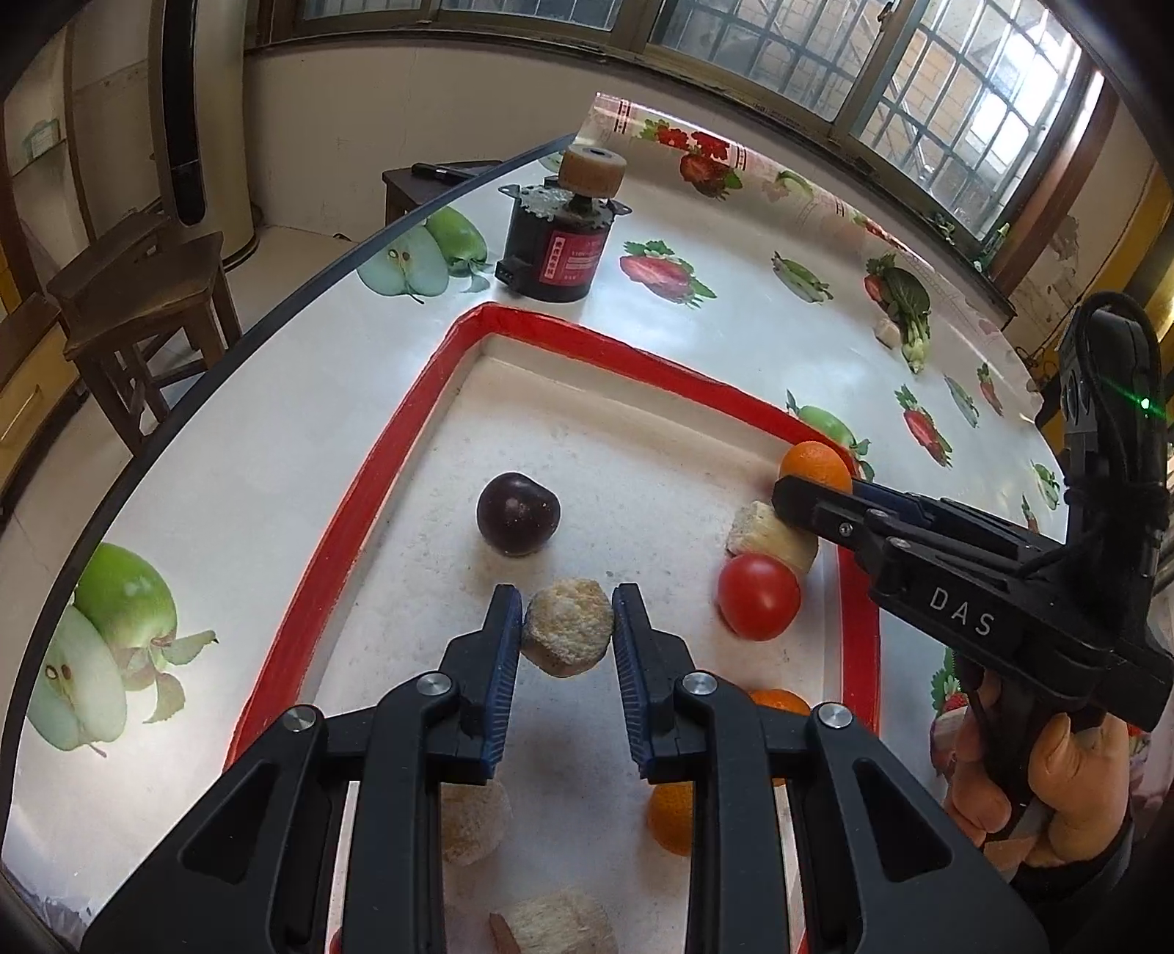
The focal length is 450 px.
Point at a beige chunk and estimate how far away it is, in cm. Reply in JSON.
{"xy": [756, 530], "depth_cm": 16.6}
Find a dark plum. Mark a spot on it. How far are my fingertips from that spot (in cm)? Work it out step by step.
Where the fingertips would meet: pixel (563, 599), depth ≈ 13.1 cm
Dark plum: pixel (518, 512), depth ≈ 14.7 cm
Ahead = object depth - fingertip depth = 14.7 - 13.1 = 1.6 cm
Right of the fingertips ≈ -1.5 cm
Down from the fingertips ≈ -2.5 cm
Straight-line distance = √(ahead² + right² + down²) = √(1.6² + (-1.5)² + (-2.5)²) = 3.3 cm
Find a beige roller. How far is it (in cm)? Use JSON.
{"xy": [592, 172], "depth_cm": 19.0}
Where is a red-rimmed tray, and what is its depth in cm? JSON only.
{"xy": [382, 470], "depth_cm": 14.2}
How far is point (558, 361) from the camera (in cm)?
20.3
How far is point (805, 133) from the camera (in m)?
0.800
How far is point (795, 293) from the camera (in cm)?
35.8
